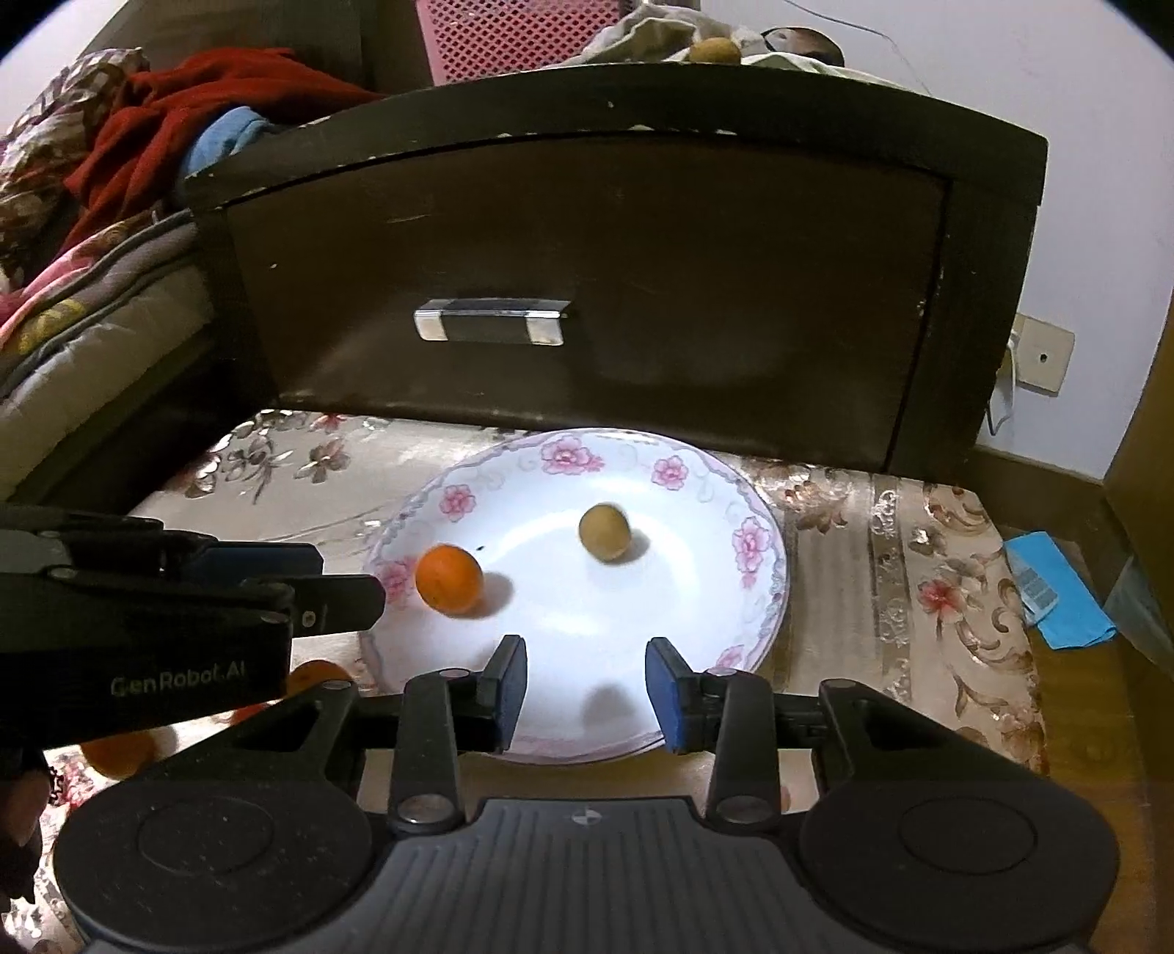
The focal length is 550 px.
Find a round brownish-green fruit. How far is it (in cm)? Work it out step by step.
Location: (604, 533)
Edges: (585, 512), (627, 553)
Size in the image = √((627 − 585)² + (553 − 512)²) = 59 px
Actual size ≈ 2.7 cm
Depth = focal length × actual size ÷ size in the image = 550 × 2.7 ÷ 59 = 25.2 cm
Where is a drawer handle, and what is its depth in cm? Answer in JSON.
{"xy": [490, 321], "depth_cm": 27.5}
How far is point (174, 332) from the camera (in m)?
0.34
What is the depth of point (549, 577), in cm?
25.2
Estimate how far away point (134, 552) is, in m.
0.13
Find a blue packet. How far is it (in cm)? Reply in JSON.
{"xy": [1050, 595], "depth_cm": 52.3}
